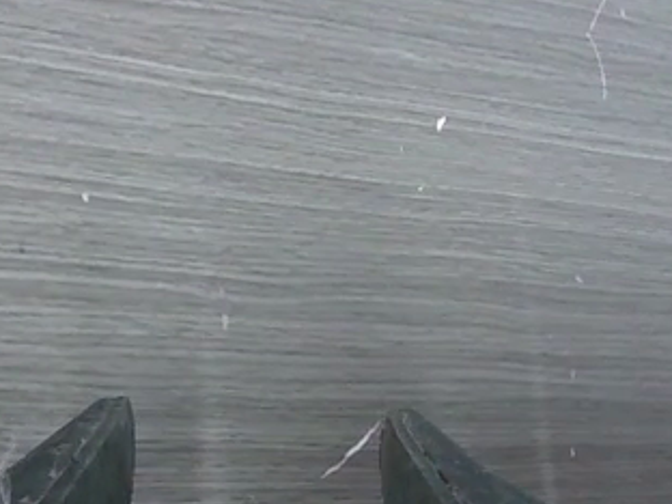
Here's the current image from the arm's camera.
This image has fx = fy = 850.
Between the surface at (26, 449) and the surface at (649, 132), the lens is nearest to the surface at (26, 449).
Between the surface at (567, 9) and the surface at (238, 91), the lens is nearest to the surface at (238, 91).
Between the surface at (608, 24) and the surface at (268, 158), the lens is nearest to the surface at (268, 158).
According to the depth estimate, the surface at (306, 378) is 259 millimeters from the camera.
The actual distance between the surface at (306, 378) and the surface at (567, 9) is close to 194 millimeters.
